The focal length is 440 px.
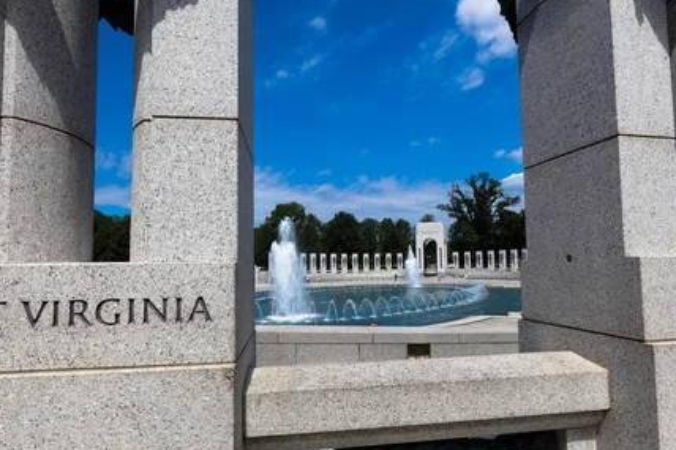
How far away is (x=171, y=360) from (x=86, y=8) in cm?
240

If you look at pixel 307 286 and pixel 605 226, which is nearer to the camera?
pixel 605 226

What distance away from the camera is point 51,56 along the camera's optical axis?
275cm

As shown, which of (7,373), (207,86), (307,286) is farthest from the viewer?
(307,286)

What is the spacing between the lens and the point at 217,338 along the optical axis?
2.30 metres

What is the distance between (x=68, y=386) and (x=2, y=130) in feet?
4.80

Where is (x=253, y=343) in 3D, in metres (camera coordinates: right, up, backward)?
(-0.67, -0.94, -3.49)

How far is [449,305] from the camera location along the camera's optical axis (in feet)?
62.4

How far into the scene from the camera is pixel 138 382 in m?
2.22

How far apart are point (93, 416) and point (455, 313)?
15.1m

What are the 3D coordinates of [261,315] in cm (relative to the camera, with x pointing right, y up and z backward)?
(-307, -366, -1783)

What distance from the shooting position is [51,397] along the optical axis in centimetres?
216

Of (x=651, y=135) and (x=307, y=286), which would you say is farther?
(x=307, y=286)

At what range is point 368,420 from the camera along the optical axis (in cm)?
258

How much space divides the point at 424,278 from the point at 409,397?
135 ft

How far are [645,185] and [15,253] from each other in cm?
384

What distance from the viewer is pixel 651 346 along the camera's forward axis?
262 centimetres

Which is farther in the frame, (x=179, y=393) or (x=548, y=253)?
(x=548, y=253)

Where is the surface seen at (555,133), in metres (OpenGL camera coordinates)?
(1.75, 0.73, -3.58)

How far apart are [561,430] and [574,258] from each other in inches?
48.3

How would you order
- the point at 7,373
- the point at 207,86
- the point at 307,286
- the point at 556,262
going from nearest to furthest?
the point at 7,373 → the point at 207,86 → the point at 556,262 → the point at 307,286

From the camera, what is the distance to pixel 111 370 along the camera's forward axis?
2.23 m

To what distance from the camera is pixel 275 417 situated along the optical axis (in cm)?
250
